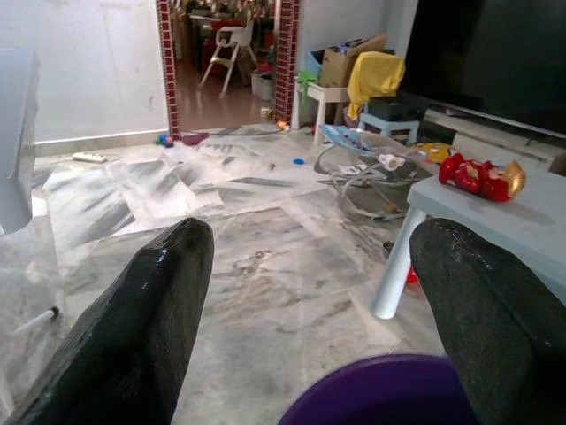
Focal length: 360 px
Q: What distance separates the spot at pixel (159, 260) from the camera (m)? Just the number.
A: 0.07
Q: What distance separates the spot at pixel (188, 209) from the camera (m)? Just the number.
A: 1.59
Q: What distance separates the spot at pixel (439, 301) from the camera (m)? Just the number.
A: 0.09
